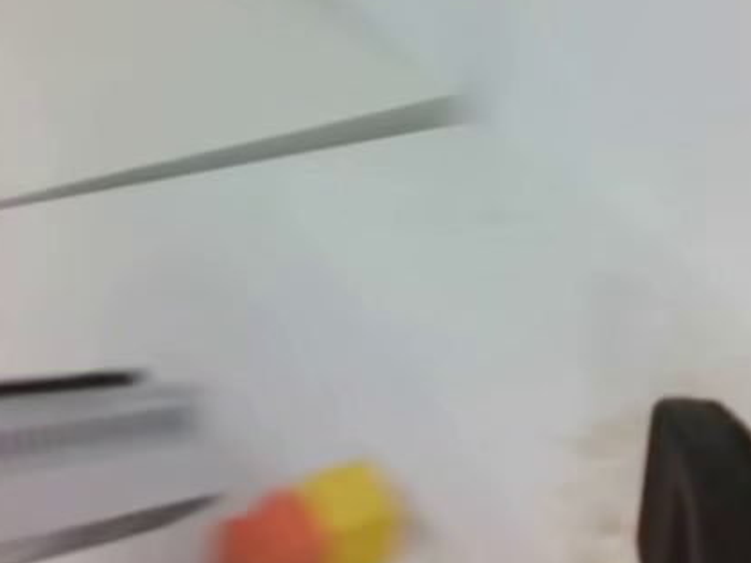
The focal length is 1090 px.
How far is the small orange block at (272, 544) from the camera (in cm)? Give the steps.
Real size ~ 4.7 cm
Endpoints: (219, 544), (323, 544)
Size in the image = 323 - 219 = 104 px
Distance from the camera = focal length * real size / size in the image = 1090 * 4.7 / 104 = 49.3 cm
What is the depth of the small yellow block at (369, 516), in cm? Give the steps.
Real size ~ 3.5 cm
Endpoints: (322, 529), (396, 509)
Size in the image = sqrt((396 - 322)**2 + (529 - 509)**2) = 77 px
Distance from the camera = focal length * real size / size in the image = 1090 * 3.5 / 77 = 49.5 cm
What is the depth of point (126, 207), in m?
0.74
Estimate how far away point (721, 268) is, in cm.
69.2
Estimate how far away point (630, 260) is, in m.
0.73
